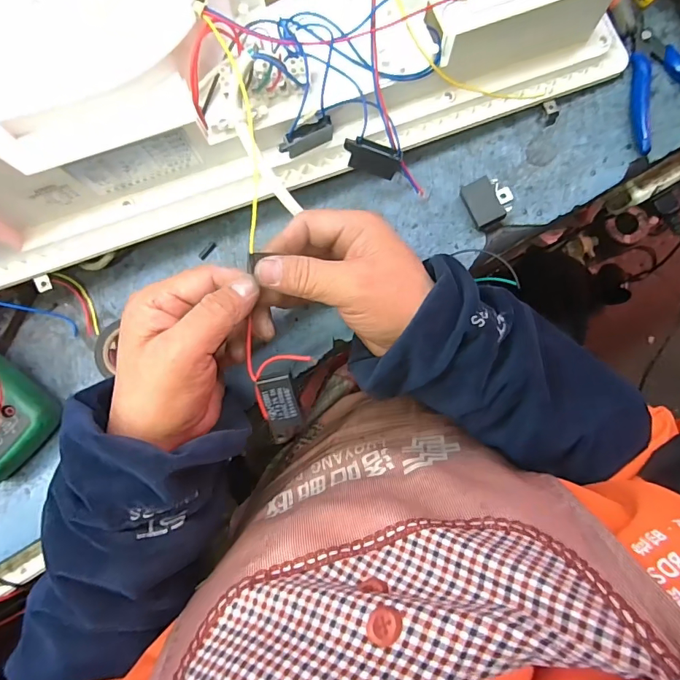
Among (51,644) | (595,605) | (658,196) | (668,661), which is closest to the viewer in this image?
(668,661)

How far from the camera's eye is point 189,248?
38.8 centimetres

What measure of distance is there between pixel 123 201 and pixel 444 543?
1.076 feet

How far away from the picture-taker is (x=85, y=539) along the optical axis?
0.256 metres

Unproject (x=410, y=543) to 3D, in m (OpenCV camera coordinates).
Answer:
(0.040, 0.113, 0.242)

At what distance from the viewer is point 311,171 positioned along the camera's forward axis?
0.349 metres

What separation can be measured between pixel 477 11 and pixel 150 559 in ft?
1.371

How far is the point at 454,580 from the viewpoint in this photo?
0.734ft

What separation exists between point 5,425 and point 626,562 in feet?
1.414

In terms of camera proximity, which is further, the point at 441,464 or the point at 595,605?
the point at 441,464

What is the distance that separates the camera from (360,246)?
0.273 metres

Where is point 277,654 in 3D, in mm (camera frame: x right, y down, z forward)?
(-29, 149, 211)

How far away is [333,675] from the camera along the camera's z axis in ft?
0.623

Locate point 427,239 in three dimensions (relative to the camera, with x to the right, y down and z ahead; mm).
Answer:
(76, -87, 358)

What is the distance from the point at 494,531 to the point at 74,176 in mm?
351

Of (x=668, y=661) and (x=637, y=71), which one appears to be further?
(x=637, y=71)

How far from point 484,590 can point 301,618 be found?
0.093 meters

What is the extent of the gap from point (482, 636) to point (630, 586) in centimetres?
7.6

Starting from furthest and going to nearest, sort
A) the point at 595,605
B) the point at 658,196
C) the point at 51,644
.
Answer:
the point at 658,196
the point at 51,644
the point at 595,605

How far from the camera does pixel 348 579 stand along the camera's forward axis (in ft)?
0.789

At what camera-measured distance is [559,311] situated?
63.8cm

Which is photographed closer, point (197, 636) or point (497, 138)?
point (197, 636)

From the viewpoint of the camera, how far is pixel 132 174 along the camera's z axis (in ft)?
1.039
